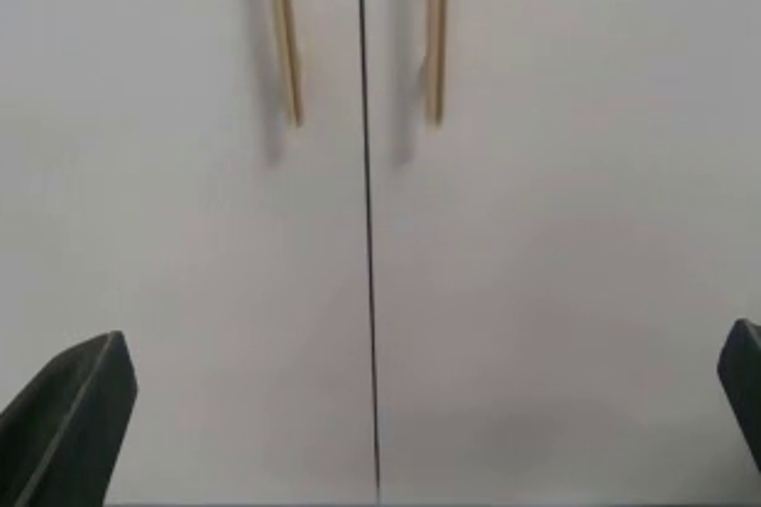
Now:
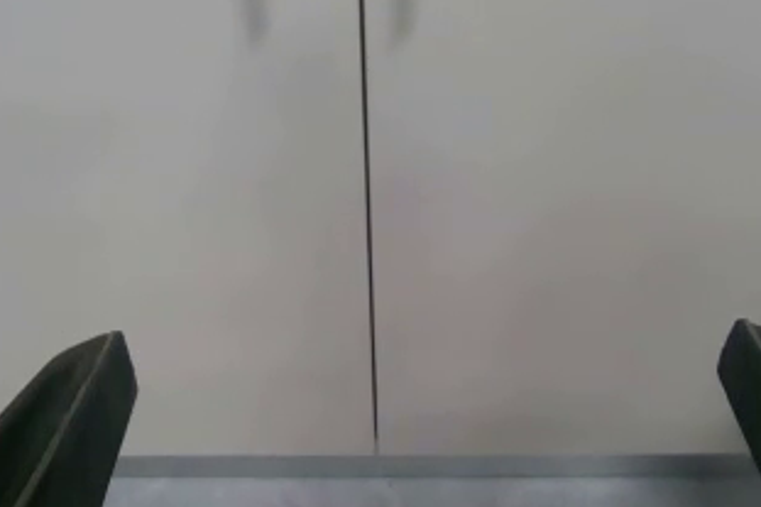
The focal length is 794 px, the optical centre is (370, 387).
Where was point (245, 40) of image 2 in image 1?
[262, 167]
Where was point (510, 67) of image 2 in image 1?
[496, 188]
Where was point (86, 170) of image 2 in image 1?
[118, 269]
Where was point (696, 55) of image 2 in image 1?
[660, 178]
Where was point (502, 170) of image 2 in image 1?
[490, 269]
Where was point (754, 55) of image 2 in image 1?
[712, 179]
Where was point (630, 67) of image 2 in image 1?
[602, 188]
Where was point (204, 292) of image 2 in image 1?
[221, 368]
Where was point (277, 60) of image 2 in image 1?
[290, 182]
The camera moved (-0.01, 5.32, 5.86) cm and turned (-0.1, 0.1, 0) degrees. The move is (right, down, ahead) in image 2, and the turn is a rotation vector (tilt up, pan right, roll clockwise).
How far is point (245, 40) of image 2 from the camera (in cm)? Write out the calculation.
Match in image 1: (262, 167)
Lens distortion: small
Corrected for the turn = (262, 167) rotated by (0.1, -0.1, 0) degrees = (261, 165)
Parallax in y = 165 - 40 = 125 px
Pixels from centre = 165 - 387 = -222 px
Depth = (focal length × move down - pixels from centre × move ahead) / parallax = (794 × 5.32 - (-222) × 5.86) / 125 = (4224.08 - (-1300.92)) / 125 = 5525 / 125 = 44.2 cm
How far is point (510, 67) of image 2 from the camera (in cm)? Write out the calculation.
Match in image 1: (496, 188)
Lens distortion: small
Corrected for the turn = (496, 188) rotated by (0.1, -0.1, 0) degrees = (495, 187)
Parallax in y = 187 - 67 = 120 px
Pixels from centre = 187 - 387 = -200 px
Depth = (focal length × move down - pixels from centre × move ahead) / parallax = (794 × 5.32 - (-200) × 5.86) / 120 = (4224.08 - (-1172)) / 120 = 5396.08 / 120 = 45.0 cm
